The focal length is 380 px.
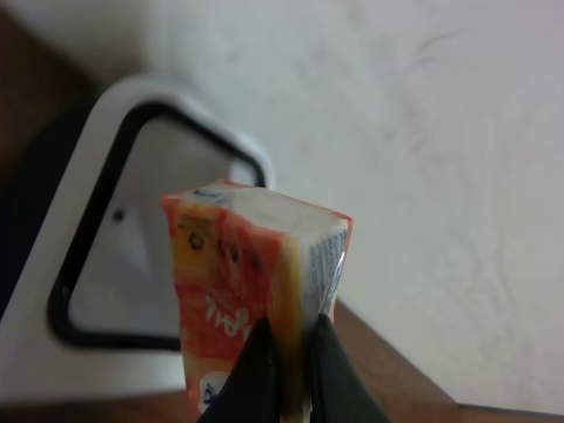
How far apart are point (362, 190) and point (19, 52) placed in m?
0.198

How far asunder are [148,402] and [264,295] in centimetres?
16.1

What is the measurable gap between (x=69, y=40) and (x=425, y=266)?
0.282 metres

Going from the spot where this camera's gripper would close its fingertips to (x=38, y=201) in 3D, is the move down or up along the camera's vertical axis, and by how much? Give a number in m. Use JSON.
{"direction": "up", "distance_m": 0.038}

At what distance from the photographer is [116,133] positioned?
121mm

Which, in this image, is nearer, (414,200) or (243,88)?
(243,88)

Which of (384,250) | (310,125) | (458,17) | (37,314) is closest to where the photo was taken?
(37,314)

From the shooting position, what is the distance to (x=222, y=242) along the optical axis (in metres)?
0.097

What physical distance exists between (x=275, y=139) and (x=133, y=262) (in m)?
0.115

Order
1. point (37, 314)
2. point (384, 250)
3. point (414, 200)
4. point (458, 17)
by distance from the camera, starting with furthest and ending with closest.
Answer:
point (384, 250)
point (414, 200)
point (458, 17)
point (37, 314)

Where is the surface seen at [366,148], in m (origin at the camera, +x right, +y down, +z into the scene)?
(0.047, -0.035, 0.210)

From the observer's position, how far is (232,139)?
0.548ft

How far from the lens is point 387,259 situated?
311 millimetres

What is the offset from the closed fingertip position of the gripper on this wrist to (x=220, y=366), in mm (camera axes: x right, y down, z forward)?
(-19, 12, 20)

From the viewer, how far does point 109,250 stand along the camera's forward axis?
125 millimetres

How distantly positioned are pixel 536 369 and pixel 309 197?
0.416 metres

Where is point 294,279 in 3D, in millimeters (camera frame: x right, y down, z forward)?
(3, 14, 82)

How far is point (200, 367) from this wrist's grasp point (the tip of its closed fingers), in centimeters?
4.0

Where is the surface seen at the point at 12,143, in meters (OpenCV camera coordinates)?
(-0.124, -0.031, 0.175)

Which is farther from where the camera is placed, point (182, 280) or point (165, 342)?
point (165, 342)

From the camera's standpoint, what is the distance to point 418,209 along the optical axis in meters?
0.246

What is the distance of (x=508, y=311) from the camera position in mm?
347

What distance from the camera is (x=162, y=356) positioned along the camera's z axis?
146 millimetres

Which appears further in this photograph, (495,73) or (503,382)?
(503,382)

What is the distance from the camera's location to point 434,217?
9.81 inches

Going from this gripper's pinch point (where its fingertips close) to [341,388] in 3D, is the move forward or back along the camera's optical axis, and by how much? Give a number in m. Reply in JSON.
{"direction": "back", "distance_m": 0.034}

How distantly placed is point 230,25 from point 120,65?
0.069m
